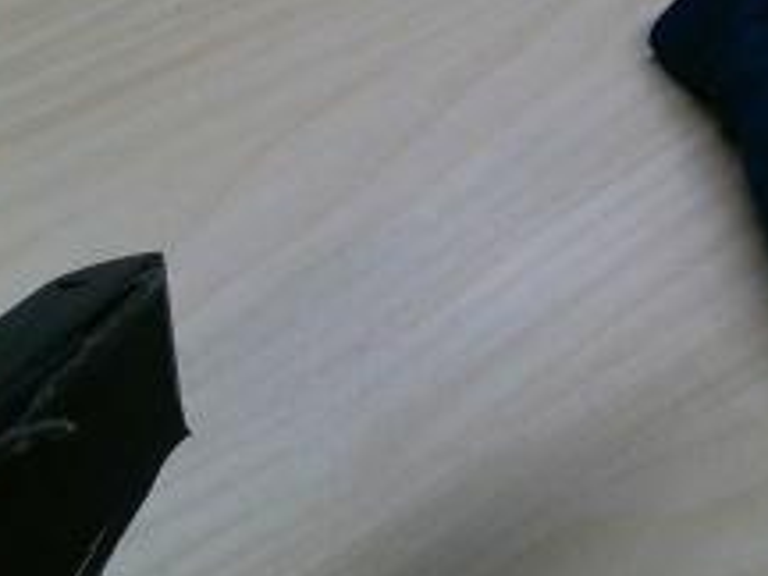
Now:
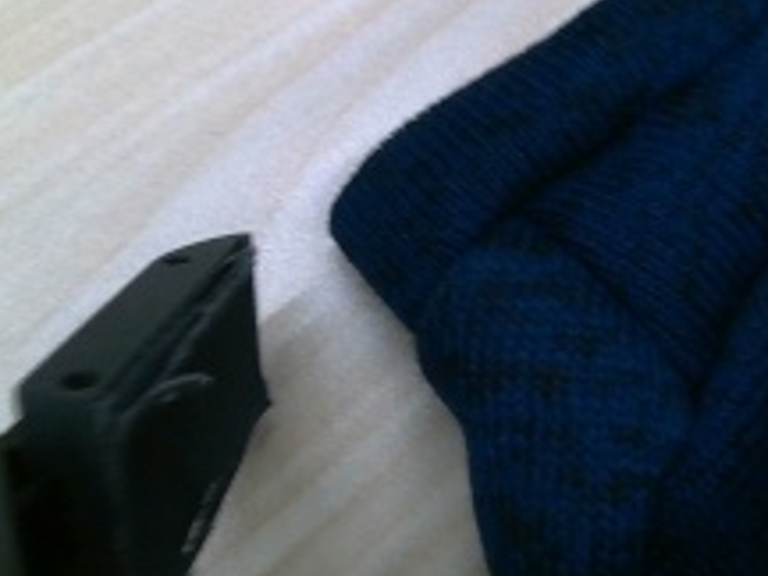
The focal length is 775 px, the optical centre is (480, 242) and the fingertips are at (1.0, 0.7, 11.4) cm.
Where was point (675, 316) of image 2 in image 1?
out of view
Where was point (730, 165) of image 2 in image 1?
out of view
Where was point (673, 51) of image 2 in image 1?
out of view
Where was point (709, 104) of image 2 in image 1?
out of view
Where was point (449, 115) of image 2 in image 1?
out of view
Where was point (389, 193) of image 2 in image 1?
[700, 2]
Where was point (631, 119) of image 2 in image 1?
out of view
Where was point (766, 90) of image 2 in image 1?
out of view
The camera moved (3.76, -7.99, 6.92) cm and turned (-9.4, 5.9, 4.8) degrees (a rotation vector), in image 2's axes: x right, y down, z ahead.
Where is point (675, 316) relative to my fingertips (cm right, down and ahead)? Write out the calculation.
Match in image 1: out of view, so can't triangulate
Depth by eye ≈ 8.8 cm
Right of the camera = (x − centre x) × depth / focal length = (675 − 480) × 8.8 / 775 = 2.2 cm
Down from the camera = (y − centre y) × depth / focal length = (316 − 242) × 8.8 / 775 = 0.8 cm
Offset = (right, down, depth) − fingertips = (2.2, 0.8, 8.8) − (1.0, 0.7, 11.4) = (1.2, 0.1, -2.6) cm
Between the fingers? yes
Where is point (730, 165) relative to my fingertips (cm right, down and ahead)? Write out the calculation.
Match in image 1: out of view, so can't triangulate
Depth by eye ≈ 9.4 cm
Right of the camera = (x − centre x) × depth / focal length = (730 − 480) × 9.4 / 775 = 3.0 cm
Down from the camera = (y − centre y) × depth / focal length = (165 − 242) × 9.4 / 775 = -0.9 cm
Offset = (right, down, depth) − fingertips = (3.0, -0.9, 9.4) − (1.0, 0.7, 11.4) = (2.0, -1.6, -2.0) cm
Between the fingers? no
